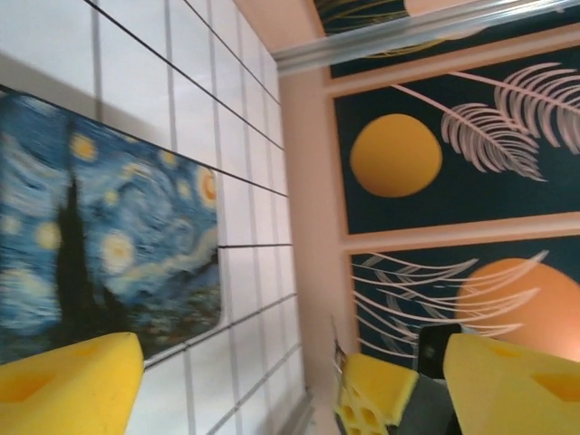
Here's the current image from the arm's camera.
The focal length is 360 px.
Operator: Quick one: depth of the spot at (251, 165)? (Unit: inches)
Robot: 22.9 in
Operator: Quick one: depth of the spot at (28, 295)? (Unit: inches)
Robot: 5.5 in
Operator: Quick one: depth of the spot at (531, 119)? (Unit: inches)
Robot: 26.6 in
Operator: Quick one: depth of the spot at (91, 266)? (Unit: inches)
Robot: 6.7 in
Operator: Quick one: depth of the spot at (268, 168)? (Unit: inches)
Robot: 25.9 in
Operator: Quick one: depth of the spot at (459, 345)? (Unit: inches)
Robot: 3.4 in
